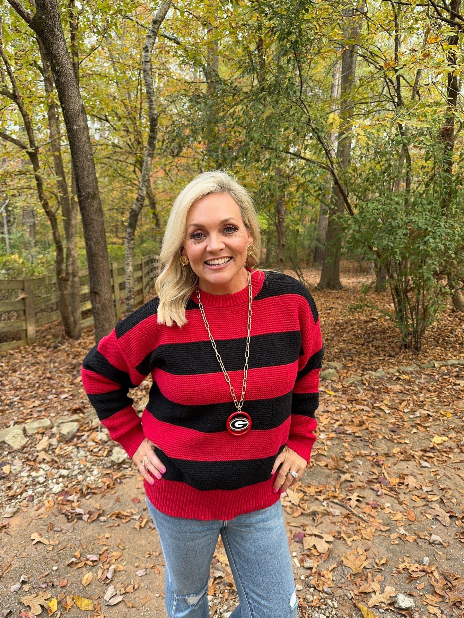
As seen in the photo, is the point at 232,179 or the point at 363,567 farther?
the point at 363,567

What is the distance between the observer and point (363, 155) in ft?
16.9

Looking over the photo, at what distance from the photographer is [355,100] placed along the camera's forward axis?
635 cm

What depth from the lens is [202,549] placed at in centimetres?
155

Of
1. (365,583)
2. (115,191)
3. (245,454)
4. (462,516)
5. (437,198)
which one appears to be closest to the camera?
(245,454)

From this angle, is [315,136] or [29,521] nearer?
[29,521]

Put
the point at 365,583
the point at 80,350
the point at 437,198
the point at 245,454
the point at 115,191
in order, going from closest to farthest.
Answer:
the point at 245,454
the point at 365,583
the point at 437,198
the point at 80,350
the point at 115,191

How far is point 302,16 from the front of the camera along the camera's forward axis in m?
4.51

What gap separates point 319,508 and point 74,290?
616 cm

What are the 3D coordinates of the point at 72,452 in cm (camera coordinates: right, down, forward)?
(-164, 148, 388)

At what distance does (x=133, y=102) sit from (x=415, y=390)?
24.9 feet

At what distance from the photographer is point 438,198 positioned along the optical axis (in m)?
5.01

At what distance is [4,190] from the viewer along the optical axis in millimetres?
6000

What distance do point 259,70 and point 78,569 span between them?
5.88 meters

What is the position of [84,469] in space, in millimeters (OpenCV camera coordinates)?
(-1439, 1571, 3678)

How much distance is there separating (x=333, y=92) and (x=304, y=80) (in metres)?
9.29

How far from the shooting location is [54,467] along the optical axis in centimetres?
371

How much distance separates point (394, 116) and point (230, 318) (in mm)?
3975

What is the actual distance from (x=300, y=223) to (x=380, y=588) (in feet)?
50.7

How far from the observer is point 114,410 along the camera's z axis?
5.49ft

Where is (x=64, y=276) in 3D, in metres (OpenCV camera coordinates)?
(-3.26, -0.64, 7.33)

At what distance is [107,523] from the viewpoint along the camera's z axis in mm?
3098

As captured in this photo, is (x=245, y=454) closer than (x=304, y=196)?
Yes
